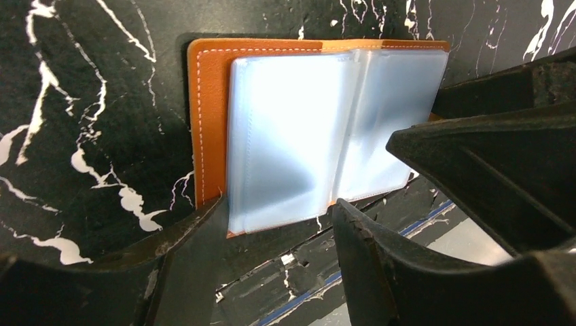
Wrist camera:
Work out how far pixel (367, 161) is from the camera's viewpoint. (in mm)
184 millimetres
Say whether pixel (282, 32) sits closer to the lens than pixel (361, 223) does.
no
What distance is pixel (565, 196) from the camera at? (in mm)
109 millimetres
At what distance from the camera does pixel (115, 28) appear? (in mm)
95 millimetres
